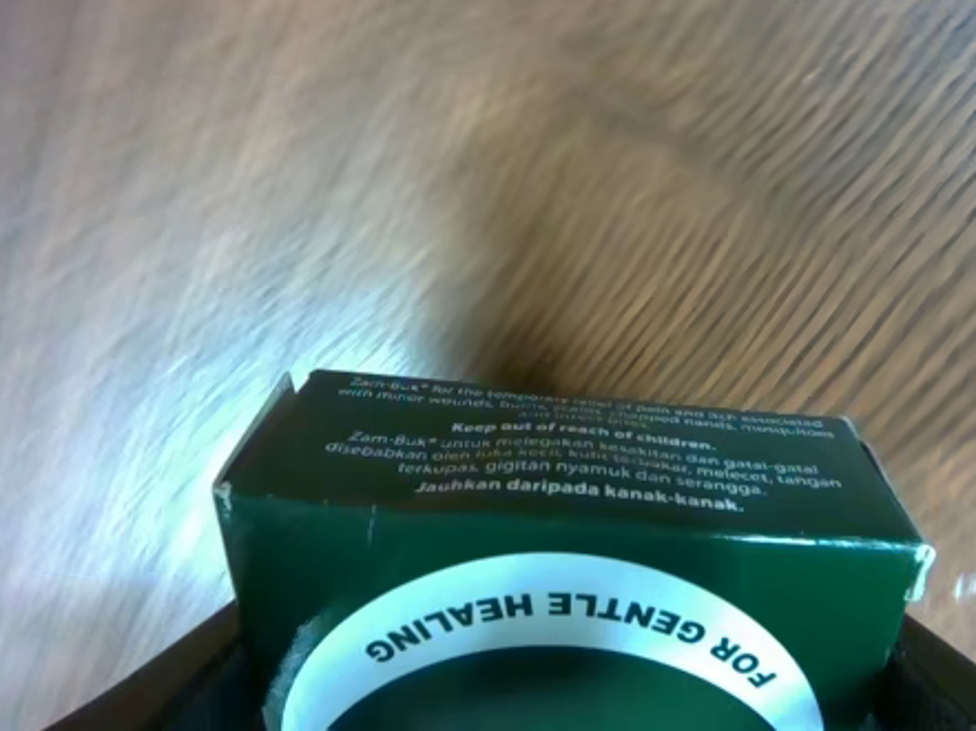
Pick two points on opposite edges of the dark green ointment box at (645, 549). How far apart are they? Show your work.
Real size ≈ 6.4 cm
Opposite edges: (229, 551), (930, 549)
Size in the image = √((930 - 229)² + (551 - 549)²) = 701 px
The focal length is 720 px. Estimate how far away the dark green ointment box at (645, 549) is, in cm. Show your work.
Distance from the camera = focal length · real size / size in the image = 720 · 6.4 / 701 = 6.6 cm
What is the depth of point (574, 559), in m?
0.064
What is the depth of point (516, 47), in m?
0.097
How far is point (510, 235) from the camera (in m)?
0.107
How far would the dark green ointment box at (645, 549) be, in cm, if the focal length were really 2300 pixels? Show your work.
Distance from the camera = focal length · real size / size in the image = 2300 · 6.4 / 701 = 21.0 cm
